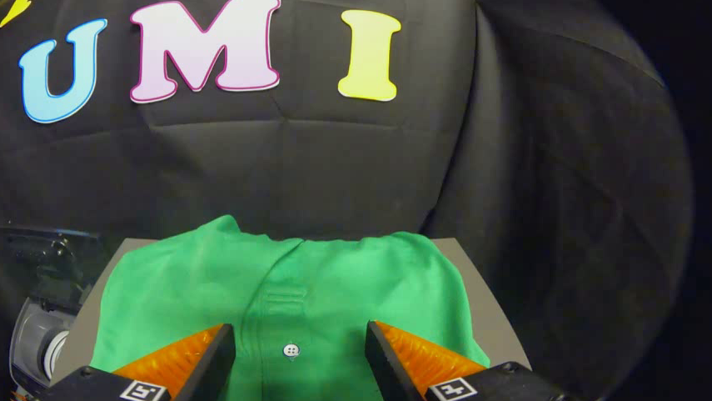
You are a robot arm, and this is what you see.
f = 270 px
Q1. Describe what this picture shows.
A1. A green garment with a white button lies on a grey surface between two orange and black gripper fingers, with colourful letters on a black cloth behind it.

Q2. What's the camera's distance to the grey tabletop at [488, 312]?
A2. ~23.4cm.

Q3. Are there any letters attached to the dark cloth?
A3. Yes, there are colourful letters on the dark cloth.

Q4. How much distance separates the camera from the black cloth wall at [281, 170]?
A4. ~66.8cm.

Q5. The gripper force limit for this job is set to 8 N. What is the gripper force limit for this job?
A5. The gripper force limit is 8 N.

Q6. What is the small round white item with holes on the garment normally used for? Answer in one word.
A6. Fastening

